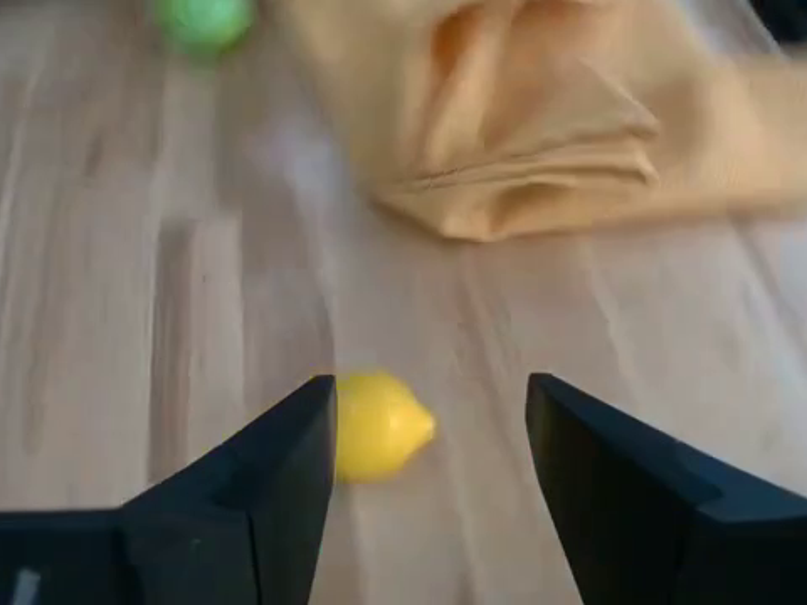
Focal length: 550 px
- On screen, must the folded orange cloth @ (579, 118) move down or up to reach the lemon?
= down
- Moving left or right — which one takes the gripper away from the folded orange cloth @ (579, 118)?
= left
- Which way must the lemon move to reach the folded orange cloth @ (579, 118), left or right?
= right
